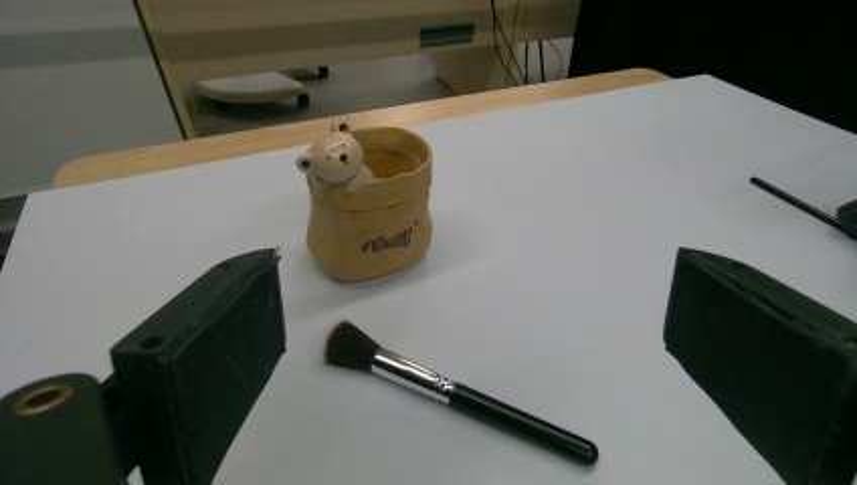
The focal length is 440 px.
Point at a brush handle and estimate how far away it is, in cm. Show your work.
Pixel: (480, 407)
Edge pixels: (452, 394), (596, 457)
Span in the image = sqrt((596 - 452)^2 + (457 - 394)^2) = 157 px
Actual span ≈ 7.2 cm
Distance = focal length * actual span / span in the image = 440 * 7.2 / 157 = 20.2 cm
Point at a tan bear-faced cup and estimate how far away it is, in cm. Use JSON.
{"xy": [370, 217], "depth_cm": 25.5}
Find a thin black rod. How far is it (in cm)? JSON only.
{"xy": [783, 197], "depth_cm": 38.6}
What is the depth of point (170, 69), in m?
1.234
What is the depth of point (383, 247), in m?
0.270
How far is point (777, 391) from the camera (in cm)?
6.7
